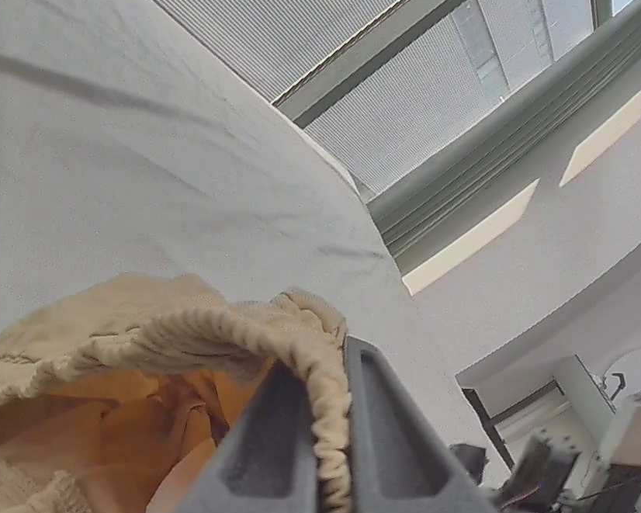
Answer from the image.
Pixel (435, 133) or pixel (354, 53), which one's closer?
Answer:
pixel (354, 53)
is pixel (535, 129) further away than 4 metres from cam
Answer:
No.
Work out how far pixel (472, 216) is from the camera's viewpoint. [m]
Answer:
2.19
